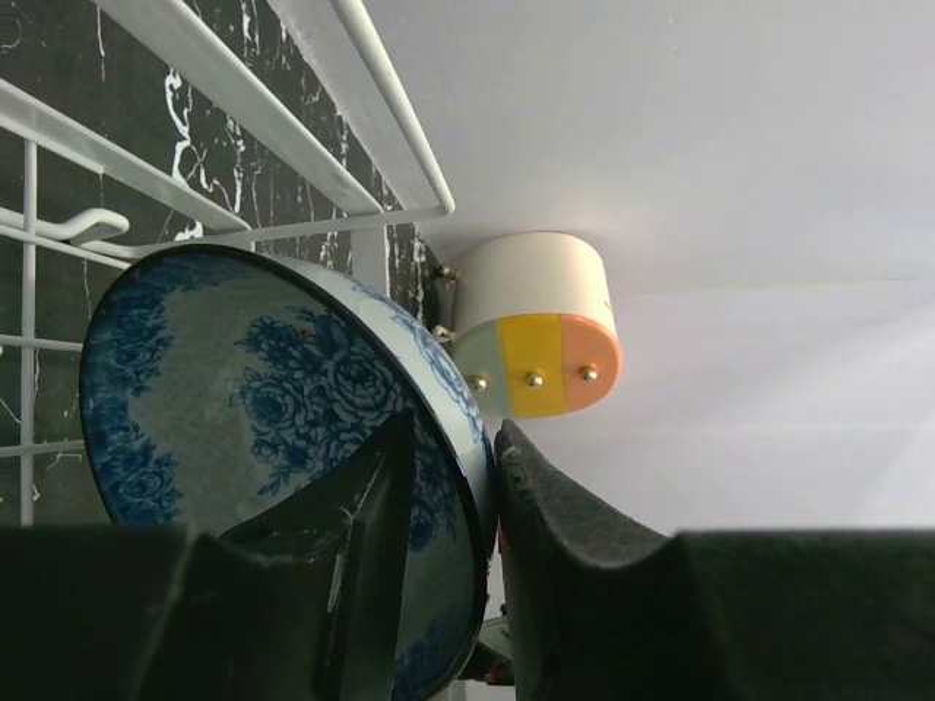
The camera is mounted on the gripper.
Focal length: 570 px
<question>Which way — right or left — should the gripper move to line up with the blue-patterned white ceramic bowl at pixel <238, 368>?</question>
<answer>Left</answer>
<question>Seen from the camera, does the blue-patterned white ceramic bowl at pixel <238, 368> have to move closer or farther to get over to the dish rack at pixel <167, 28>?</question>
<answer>Closer</answer>
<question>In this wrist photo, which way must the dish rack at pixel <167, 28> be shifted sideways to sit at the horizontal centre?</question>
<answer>Right</answer>
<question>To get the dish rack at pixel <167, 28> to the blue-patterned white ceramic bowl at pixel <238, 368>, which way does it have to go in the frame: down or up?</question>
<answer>Down</answer>
